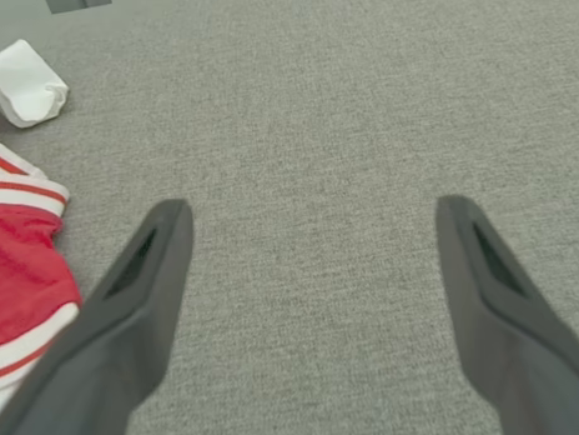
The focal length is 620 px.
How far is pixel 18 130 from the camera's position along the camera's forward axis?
0.989 ft

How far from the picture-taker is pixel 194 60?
0.33m

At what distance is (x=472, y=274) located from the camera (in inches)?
3.54

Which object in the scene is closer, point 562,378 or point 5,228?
point 562,378

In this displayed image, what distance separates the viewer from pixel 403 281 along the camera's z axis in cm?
20.6

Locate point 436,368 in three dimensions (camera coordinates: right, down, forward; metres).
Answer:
(0.043, 0.044, 0.184)

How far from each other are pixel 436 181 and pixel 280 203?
6.0 centimetres

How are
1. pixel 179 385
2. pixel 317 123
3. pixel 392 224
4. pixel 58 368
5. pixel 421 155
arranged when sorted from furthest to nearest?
pixel 317 123 → pixel 421 155 → pixel 392 224 → pixel 179 385 → pixel 58 368

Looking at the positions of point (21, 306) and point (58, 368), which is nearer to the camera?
point (58, 368)

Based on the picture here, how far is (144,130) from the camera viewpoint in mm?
287

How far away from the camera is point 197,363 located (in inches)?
7.75

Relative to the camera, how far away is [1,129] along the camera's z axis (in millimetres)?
303

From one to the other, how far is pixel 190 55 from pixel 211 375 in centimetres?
20.1

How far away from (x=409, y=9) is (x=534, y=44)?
77 mm

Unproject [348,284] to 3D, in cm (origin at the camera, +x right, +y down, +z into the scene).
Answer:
(2.0, 2.2, 20.8)

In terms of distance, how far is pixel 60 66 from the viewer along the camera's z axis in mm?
350

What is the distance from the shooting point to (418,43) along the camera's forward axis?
312 mm

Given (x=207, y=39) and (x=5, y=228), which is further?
(x=207, y=39)

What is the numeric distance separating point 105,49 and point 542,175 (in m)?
0.26

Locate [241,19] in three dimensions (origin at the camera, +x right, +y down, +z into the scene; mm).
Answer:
(-29, -121, 366)

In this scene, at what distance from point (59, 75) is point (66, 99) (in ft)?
0.15

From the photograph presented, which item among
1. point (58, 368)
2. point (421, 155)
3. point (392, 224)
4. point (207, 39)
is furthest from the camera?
point (207, 39)
